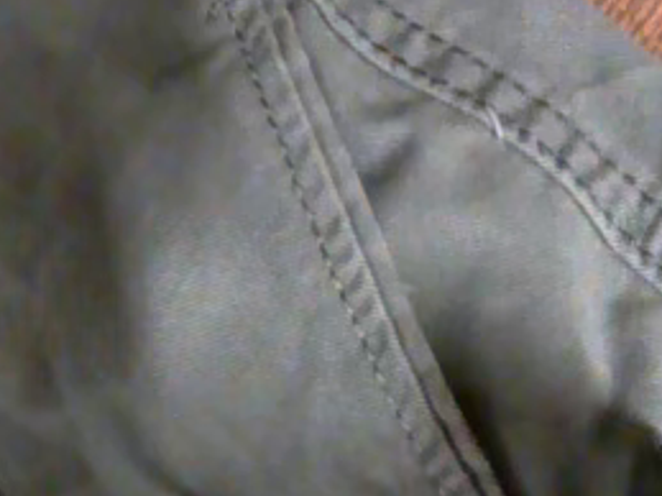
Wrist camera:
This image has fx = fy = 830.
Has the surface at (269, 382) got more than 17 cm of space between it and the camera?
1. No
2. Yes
1
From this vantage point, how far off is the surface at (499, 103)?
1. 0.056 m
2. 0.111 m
2
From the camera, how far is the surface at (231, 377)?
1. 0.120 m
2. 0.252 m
1
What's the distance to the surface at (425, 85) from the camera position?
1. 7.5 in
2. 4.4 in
2
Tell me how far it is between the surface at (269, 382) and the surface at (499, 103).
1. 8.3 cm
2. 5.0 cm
2
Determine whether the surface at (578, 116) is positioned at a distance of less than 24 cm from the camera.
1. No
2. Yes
2
